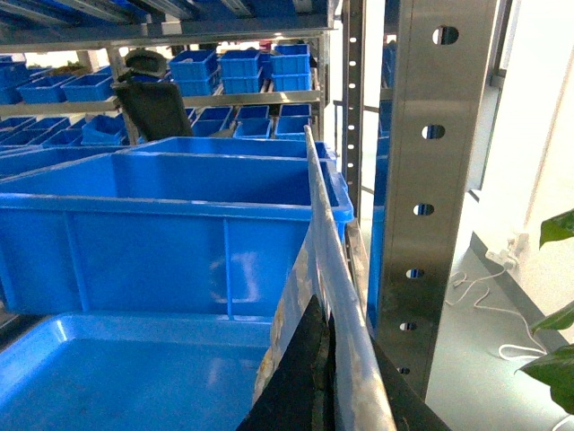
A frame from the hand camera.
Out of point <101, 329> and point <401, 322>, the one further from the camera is point <101, 329>.
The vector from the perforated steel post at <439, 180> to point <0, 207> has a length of 475 millimeters.
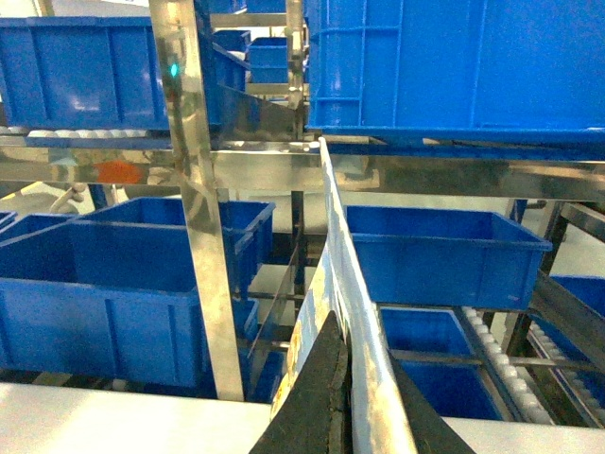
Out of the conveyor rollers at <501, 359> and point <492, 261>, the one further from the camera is point <492, 261>.
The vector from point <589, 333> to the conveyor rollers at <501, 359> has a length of 230 millimeters.
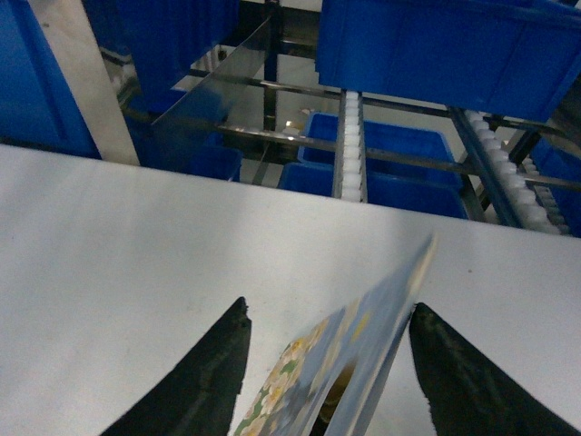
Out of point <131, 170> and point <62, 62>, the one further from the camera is point <131, 170>.
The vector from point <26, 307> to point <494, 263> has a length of 353 millimeters.
